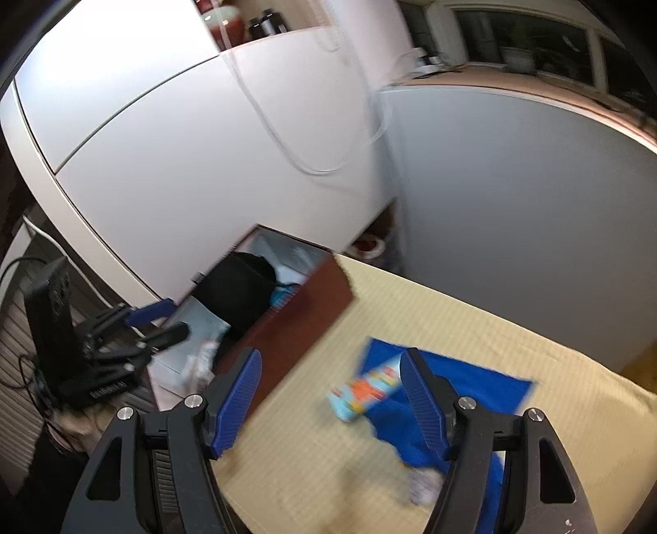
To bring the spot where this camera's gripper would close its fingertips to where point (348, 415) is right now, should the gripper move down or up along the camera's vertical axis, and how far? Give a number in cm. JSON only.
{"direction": "down", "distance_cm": 10.5}

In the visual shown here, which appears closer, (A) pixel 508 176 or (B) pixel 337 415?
(B) pixel 337 415

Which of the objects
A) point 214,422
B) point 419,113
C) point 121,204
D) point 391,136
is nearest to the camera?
point 214,422

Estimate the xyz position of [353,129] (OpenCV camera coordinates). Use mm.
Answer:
(54, -350, 495)

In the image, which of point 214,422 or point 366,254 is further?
point 366,254

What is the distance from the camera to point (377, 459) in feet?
0.72

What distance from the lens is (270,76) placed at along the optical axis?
1.053 ft

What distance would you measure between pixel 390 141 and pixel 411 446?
0.65m

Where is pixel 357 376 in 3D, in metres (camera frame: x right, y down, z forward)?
(0.034, 0.110, 0.290)

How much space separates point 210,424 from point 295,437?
0.24 meters

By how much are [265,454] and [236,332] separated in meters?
0.17

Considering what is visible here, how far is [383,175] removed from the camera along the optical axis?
62.8 cm

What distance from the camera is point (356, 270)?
40.4 centimetres

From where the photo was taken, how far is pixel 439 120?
17.14 inches

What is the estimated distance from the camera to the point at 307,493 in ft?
0.70

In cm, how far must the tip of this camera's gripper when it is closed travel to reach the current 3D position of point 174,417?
8.4

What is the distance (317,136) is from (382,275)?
306 millimetres

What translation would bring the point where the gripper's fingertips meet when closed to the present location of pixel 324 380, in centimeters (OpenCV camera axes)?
(-0.7, 8.5, 17.5)

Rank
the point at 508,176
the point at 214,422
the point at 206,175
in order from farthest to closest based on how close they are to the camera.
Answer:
the point at 508,176 → the point at 206,175 → the point at 214,422

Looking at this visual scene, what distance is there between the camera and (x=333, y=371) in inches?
12.13

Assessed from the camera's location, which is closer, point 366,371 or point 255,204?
point 366,371

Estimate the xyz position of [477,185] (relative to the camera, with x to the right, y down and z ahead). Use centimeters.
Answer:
(34.8, -23.2, 49.1)

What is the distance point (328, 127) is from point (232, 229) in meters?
0.28

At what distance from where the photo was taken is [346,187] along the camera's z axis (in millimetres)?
554

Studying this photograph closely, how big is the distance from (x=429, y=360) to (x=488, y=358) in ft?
0.24

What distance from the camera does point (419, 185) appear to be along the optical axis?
24.42 inches

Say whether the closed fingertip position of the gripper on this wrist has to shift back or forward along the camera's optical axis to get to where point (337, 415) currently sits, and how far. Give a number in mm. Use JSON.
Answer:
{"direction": "forward", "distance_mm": 139}
